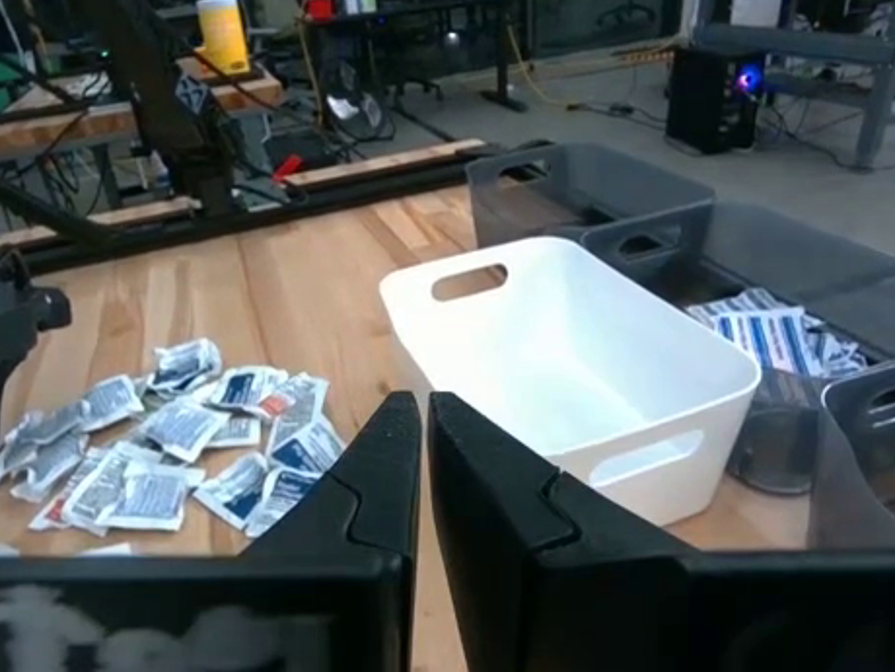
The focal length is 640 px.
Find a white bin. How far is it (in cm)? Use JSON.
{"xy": [604, 378], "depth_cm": 41.0}
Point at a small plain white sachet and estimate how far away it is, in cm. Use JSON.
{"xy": [158, 485], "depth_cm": 37.5}
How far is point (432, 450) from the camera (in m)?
0.099
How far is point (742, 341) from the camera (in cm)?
39.1
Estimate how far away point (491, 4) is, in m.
4.476
